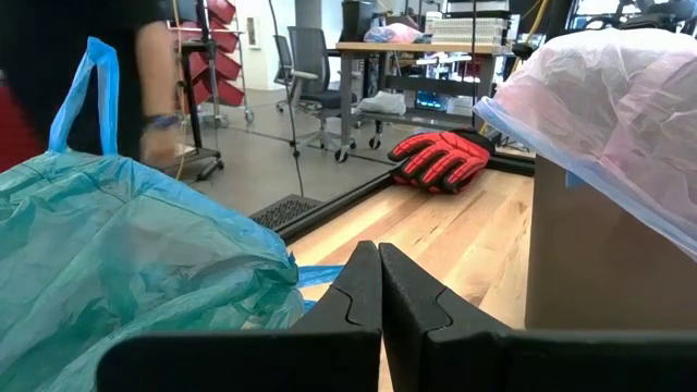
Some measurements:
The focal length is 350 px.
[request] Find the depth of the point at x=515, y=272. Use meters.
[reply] From where the picture was taken, the point at x=515, y=272 is about 0.38 meters away.
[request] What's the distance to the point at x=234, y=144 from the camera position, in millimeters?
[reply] Looking through the camera, the point at x=234, y=144 is about 3806 millimeters away.
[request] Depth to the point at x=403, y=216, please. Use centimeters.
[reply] The distance between the lens and the point at x=403, y=216 is 51 centimeters.
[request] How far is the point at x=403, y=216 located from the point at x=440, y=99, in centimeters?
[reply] Going straight from the point at x=403, y=216 to the point at x=440, y=99 covers 334 centimeters.
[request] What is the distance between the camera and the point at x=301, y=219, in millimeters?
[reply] Relative to the camera, the point at x=301, y=219 sits at a depth of 478 millimeters.
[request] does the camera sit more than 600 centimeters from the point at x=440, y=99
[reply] no
